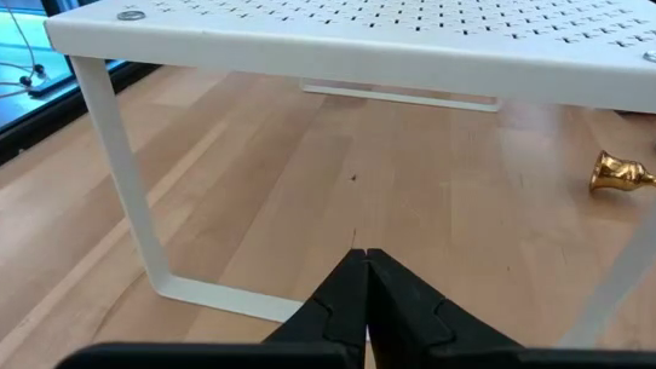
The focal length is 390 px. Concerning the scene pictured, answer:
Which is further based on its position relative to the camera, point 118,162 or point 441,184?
point 441,184

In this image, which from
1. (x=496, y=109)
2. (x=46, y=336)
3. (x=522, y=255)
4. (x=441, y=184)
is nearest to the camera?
(x=46, y=336)

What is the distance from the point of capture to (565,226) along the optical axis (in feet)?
0.935

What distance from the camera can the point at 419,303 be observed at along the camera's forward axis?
72 mm

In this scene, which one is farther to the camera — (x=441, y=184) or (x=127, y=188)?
(x=441, y=184)

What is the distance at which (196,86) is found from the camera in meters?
0.488

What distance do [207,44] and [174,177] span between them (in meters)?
0.223

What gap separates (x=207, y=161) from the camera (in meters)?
0.352

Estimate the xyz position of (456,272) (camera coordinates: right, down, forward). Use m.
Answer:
(0.083, 0.057, 0.251)

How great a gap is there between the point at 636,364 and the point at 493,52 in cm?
10.1

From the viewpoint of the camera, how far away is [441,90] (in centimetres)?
12.3

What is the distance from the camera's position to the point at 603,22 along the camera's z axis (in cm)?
15.1

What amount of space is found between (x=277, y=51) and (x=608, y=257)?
26.3 cm

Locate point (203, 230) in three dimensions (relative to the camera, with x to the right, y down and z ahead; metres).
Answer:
(-0.090, 0.033, 0.281)

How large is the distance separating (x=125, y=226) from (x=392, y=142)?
9.54 inches

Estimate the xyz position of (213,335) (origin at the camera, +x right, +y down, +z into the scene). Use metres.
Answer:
(-0.063, 0.084, 0.214)

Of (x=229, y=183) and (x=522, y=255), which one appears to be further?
(x=229, y=183)

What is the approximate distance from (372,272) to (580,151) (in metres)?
0.362

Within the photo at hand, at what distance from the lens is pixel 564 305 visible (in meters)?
0.231

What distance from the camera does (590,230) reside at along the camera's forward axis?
283 mm

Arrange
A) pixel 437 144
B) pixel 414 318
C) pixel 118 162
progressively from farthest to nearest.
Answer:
pixel 437 144, pixel 118 162, pixel 414 318

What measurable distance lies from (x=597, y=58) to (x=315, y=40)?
0.271ft

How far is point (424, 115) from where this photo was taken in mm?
423
